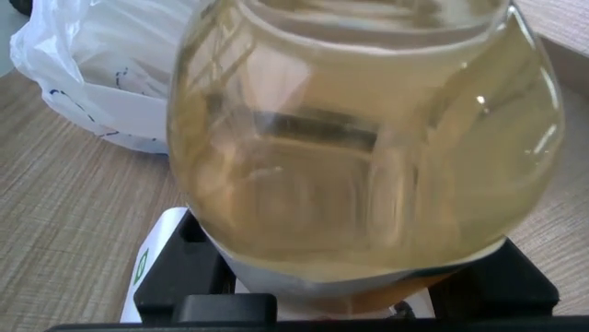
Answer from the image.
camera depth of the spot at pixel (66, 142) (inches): 8.0
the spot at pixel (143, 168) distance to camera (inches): 8.8
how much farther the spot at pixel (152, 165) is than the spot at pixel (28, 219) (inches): 2.9
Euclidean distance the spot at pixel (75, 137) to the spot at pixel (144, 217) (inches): 3.0
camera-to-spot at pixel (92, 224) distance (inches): 6.9
